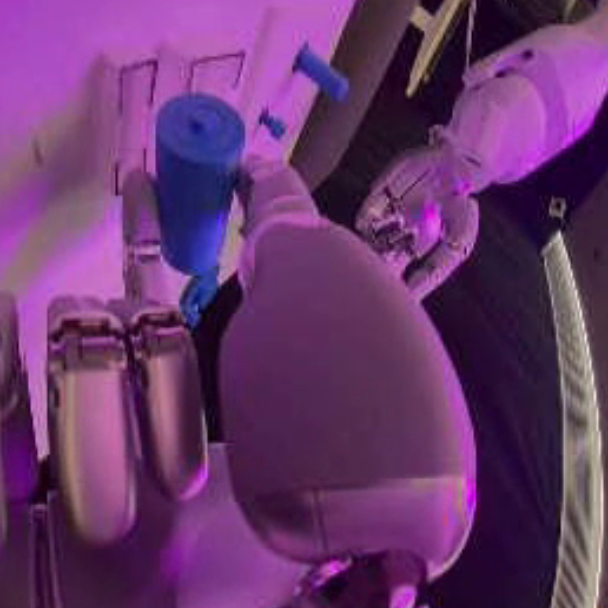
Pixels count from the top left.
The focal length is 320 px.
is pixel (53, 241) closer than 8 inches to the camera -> yep
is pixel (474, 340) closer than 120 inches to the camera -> yep
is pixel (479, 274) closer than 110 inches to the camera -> yep
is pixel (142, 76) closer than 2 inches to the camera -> nope
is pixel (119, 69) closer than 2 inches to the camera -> nope
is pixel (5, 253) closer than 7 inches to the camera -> yep
